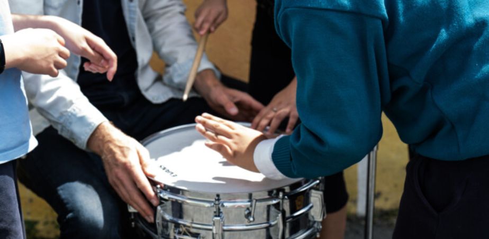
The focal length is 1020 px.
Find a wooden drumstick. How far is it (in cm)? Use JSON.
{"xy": [195, 65], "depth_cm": 239.3}
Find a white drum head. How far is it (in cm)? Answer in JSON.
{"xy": [201, 165], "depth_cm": 209.4}
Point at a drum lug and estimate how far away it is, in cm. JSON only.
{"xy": [317, 205], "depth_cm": 206.2}
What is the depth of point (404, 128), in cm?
187.9
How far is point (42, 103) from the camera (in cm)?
224.4
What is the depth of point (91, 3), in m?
2.397
